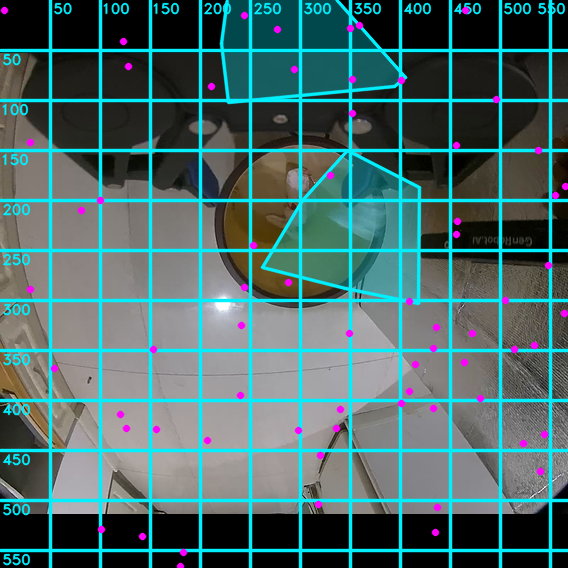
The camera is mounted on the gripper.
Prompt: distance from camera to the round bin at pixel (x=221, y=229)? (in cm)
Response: 33.2 centimetres.

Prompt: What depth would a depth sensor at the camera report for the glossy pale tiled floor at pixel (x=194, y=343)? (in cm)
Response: 68.2 centimetres.

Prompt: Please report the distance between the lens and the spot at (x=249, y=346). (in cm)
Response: 71.2 centimetres.

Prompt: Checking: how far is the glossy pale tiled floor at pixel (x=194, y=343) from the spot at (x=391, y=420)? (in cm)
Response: 83.2 centimetres.

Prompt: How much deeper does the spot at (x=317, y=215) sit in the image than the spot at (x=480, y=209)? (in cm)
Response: 27.8 centimetres.

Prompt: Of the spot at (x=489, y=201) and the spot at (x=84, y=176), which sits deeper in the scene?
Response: The spot at (x=84, y=176).

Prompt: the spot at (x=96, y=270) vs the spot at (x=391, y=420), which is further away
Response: The spot at (x=391, y=420).

